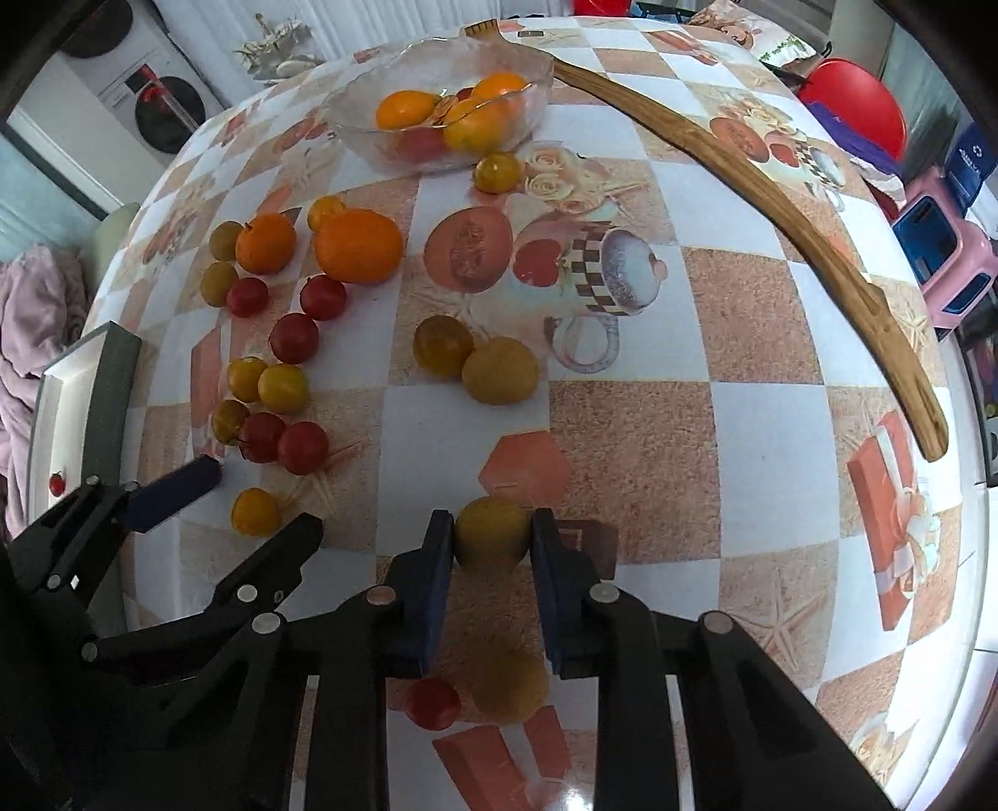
Operator: Starting at the red cherry tomato seen at (431, 699) in the picture, would you move down or up to reach the brownish-yellow round fruit seen at (500, 373)?
Robot: Up.
Operator: Is the brownish-yellow round fruit seen at (500, 373) narrow enough for gripper fingers that max out at 4.2 centimetres? True or false?
Robot: True.
